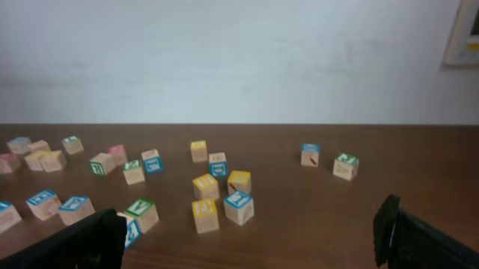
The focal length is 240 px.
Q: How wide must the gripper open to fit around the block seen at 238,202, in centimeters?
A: Maybe 4.5 centimeters.
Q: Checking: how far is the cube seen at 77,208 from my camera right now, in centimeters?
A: Depth: 34.3 centimeters.
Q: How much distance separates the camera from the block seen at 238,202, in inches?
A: Maybe 13.1 inches.
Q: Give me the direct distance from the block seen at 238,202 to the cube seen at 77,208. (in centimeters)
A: Roughly 23.0 centimeters.
